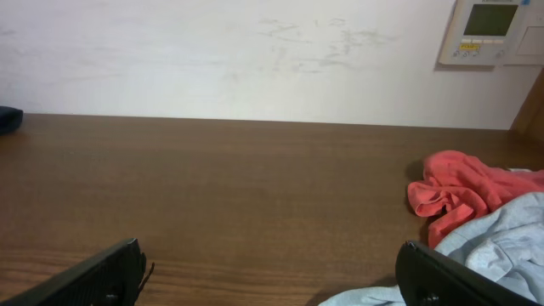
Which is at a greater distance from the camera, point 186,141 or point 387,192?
point 186,141
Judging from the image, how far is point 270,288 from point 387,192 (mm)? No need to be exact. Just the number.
232
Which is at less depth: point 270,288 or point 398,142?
point 270,288
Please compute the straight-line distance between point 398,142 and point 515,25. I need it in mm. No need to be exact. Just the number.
288
